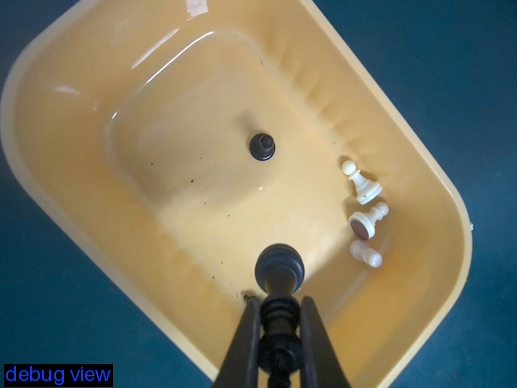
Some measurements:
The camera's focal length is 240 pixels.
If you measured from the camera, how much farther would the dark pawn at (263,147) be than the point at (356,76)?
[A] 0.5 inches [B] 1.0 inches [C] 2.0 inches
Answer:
[C] 2.0 inches
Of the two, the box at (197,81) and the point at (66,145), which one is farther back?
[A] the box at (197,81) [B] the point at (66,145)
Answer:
[A] the box at (197,81)
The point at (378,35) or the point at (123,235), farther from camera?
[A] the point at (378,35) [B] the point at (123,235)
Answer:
[A] the point at (378,35)
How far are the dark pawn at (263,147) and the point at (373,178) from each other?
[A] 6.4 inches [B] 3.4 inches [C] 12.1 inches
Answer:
[B] 3.4 inches
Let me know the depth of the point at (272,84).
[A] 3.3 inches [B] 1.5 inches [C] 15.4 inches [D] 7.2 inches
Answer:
[D] 7.2 inches
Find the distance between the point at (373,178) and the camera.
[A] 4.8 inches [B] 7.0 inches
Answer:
[B] 7.0 inches
